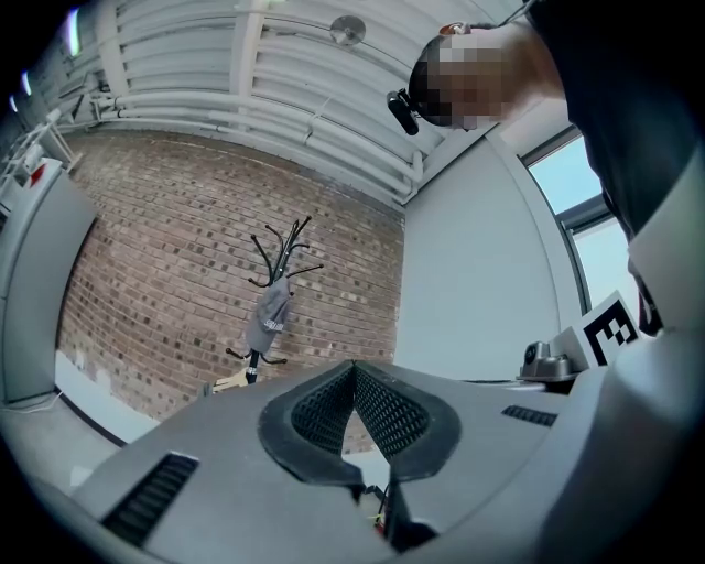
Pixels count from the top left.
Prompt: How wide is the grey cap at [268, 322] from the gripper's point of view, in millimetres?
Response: Around 115 mm, I'd say.

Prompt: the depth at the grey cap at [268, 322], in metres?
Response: 0.541 m from the camera.

